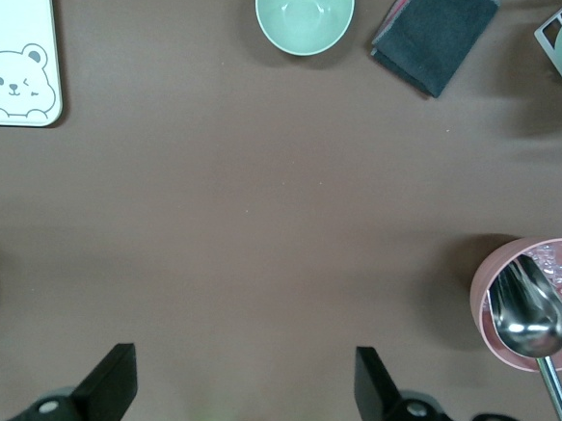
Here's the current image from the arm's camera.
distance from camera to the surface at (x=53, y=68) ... 20.0 inches
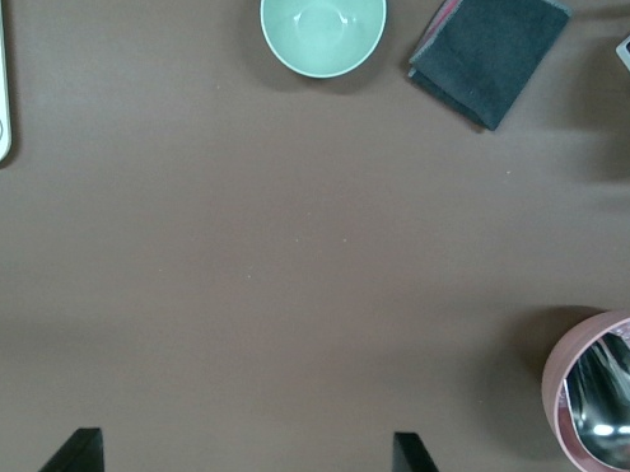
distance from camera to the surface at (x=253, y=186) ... 21.4 inches
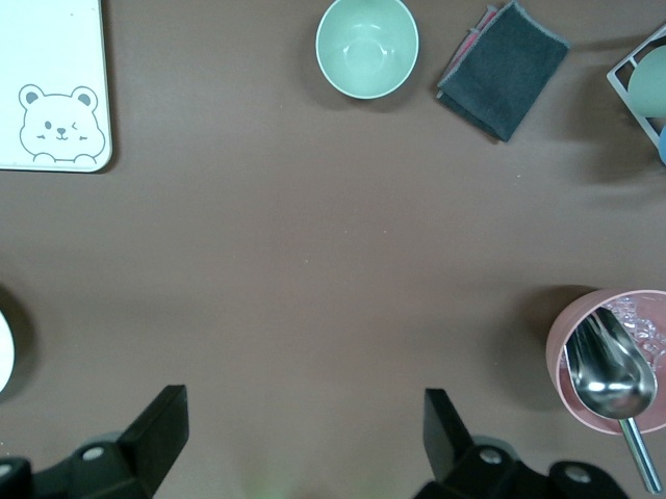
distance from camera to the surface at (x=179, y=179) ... 21.4 inches
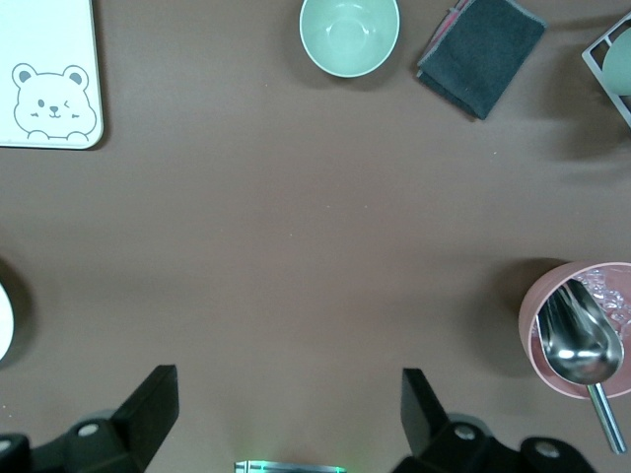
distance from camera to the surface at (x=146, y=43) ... 19.9 inches
